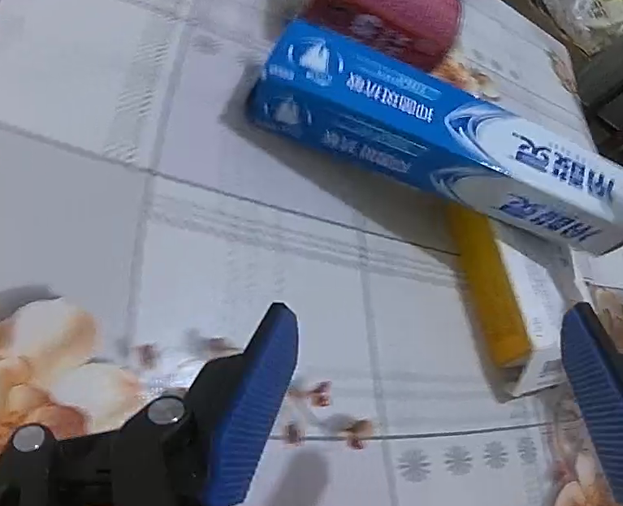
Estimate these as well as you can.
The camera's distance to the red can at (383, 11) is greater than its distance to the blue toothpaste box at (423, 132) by 1.3 in.
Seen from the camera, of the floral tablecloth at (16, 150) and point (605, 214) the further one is point (605, 214).
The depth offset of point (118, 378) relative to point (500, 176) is -2.5 in.
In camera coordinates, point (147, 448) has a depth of 3.0 in.
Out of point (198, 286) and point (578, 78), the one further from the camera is point (578, 78).
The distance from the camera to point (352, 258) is 8.6 in.
